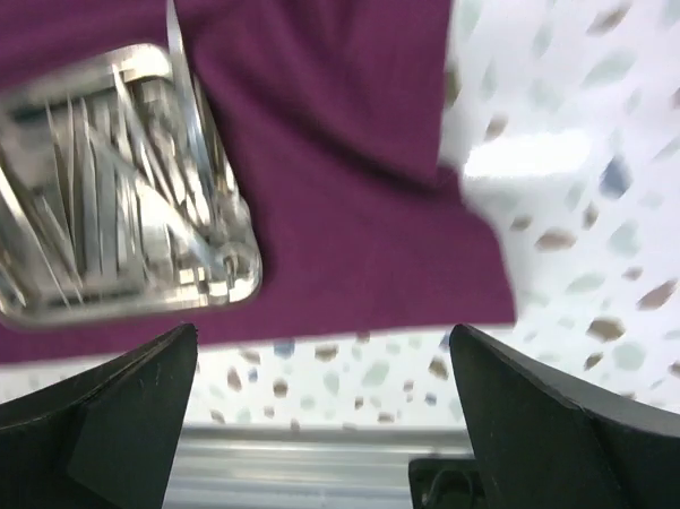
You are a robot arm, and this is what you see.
- how far the shiny silver tray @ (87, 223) from gripper fingers
Options: 11 centimetres | 24 centimetres
- 24 centimetres
- How far past the fingertips, in the pointing direction, is the cloth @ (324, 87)?
Options: 15 centimetres | 8 centimetres | 28 centimetres | 4 centimetres
- 15 centimetres
- Does the hand's line of travel pass the cloth at a distance of 2 centimetres or less?
Options: Yes | No
- Yes
